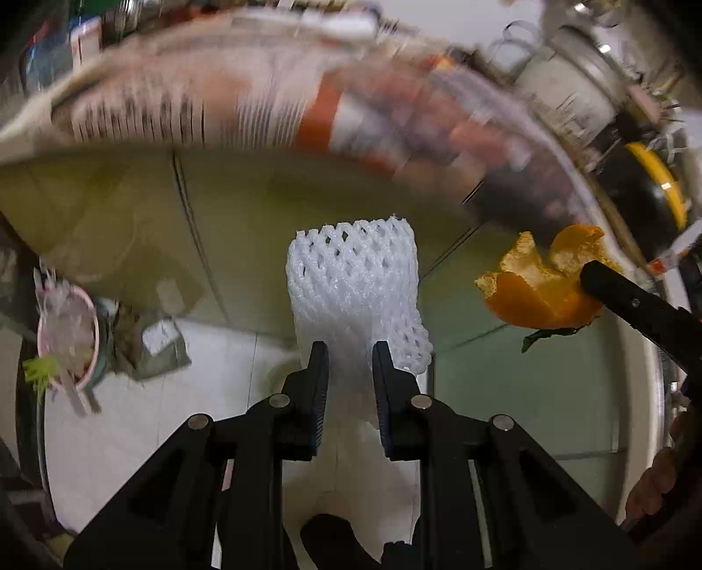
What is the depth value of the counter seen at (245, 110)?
15.0 centimetres
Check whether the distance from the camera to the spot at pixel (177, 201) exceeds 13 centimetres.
yes
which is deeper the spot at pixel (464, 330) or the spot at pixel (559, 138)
the spot at pixel (464, 330)
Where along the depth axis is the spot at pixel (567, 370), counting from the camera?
36.9 centimetres
